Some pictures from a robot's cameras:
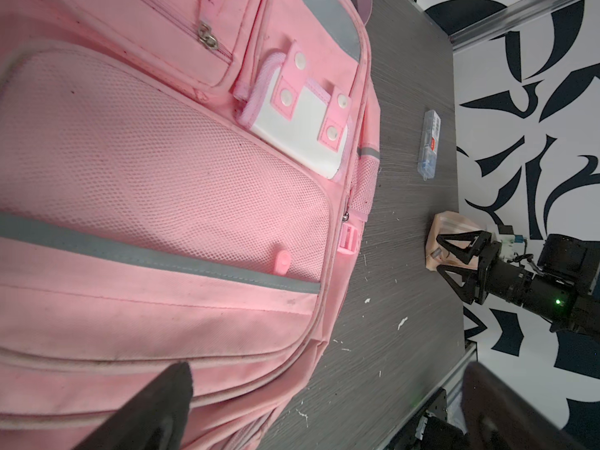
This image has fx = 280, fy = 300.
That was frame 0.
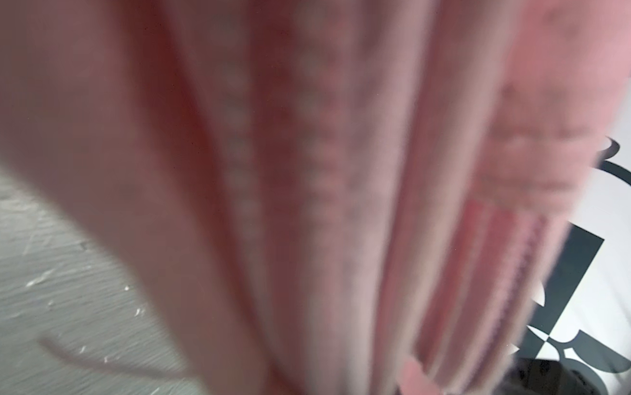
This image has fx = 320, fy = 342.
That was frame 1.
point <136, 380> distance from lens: 18.1 cm.
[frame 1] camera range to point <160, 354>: 18.6 cm.
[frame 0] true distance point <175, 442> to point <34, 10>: 18.4 cm.
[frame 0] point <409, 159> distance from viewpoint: 49.9 cm.
